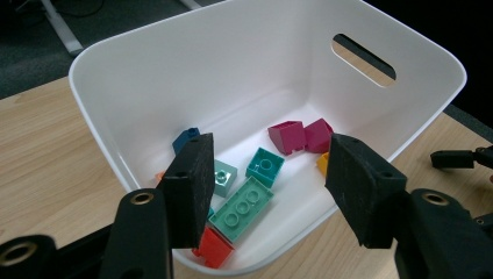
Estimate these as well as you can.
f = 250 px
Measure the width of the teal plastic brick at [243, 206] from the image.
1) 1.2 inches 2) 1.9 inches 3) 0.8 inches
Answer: 1)
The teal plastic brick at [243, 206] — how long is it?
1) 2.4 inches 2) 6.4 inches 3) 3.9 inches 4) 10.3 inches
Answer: 1)
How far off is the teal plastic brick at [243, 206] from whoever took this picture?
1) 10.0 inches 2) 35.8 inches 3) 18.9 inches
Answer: 1)
